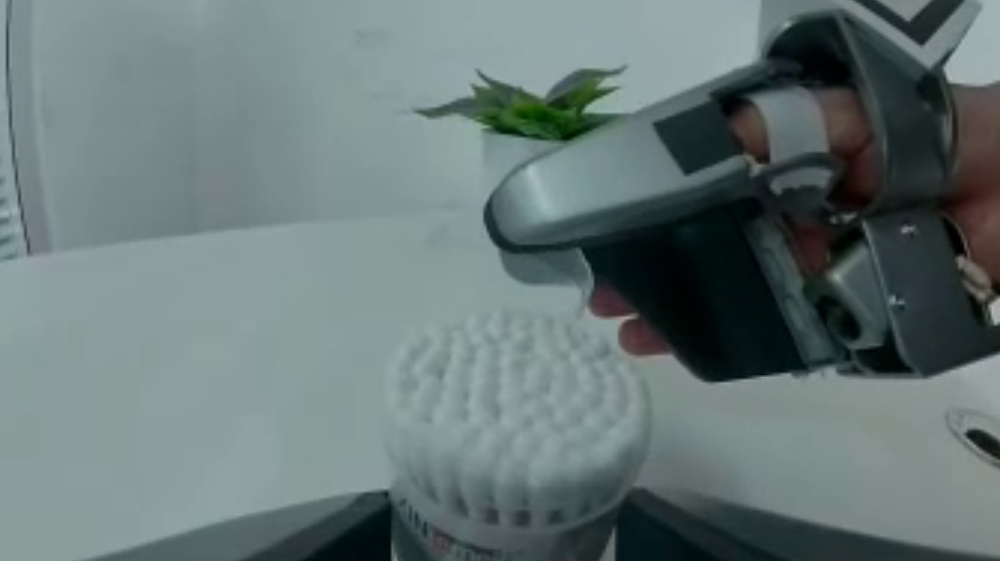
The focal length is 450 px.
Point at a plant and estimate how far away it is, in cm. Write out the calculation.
Location: (559, 114)
Endpoints: (419, 111), (595, 104)
Span in pixels = √((595 − 419)² + (111 − 104)²) = 176 px
True span ≈ 15.4 cm
Depth = focal length × true span / span in pixels = 450 × 15.4 / 176 = 39.4 cm
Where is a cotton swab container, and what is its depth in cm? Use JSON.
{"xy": [538, 481], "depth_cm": 6.9}
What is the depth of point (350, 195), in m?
0.661
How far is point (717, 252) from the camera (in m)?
0.158
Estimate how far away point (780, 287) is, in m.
0.152
